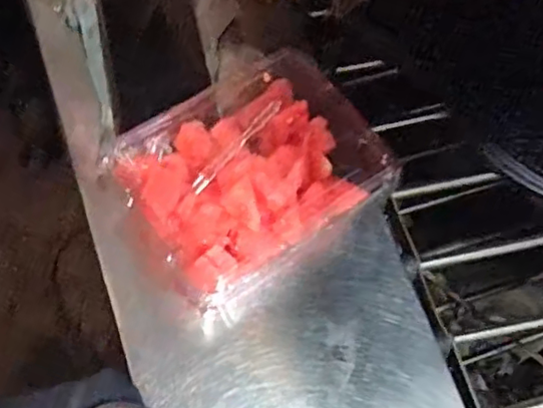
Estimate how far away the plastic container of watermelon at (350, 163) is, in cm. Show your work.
Edge pixels: (138, 248), (366, 121)
Physical size ≈ 18.9 cm
Size in pixels = √((366 - 138)² + (248 - 121)²) = 261 px
Focal length ≈ 620 px
Distance = focal length · physical size / size in pixels = 620 · 18.9 / 261 = 44.9 cm
